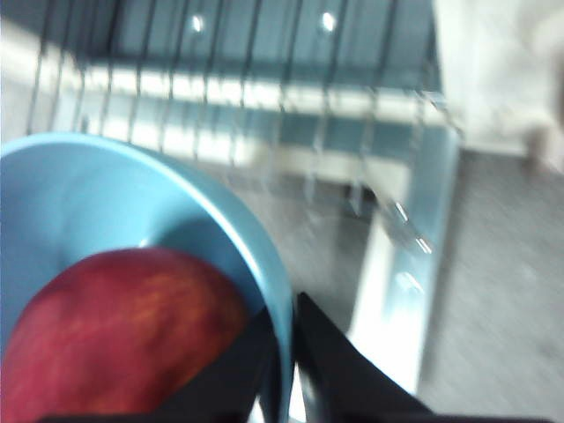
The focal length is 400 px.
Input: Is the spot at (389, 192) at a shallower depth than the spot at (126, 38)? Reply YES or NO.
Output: YES.
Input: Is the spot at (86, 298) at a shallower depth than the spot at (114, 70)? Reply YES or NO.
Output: YES.
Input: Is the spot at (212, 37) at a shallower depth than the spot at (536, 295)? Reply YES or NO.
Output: NO.
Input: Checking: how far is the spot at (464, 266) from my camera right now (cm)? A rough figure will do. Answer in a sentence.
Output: The picture puts the spot at (464, 266) at a depth of 23 cm.
